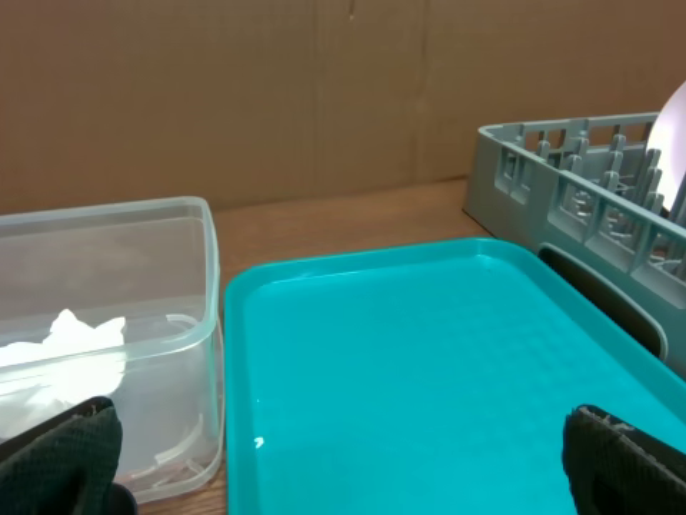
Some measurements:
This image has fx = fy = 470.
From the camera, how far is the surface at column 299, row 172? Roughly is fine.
24 inches.
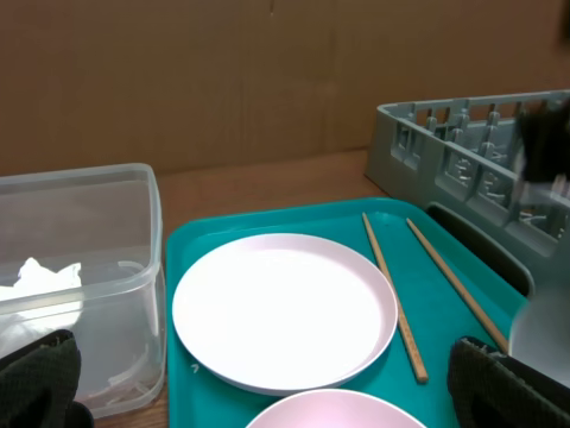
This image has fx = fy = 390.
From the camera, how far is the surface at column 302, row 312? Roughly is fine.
13 inches.
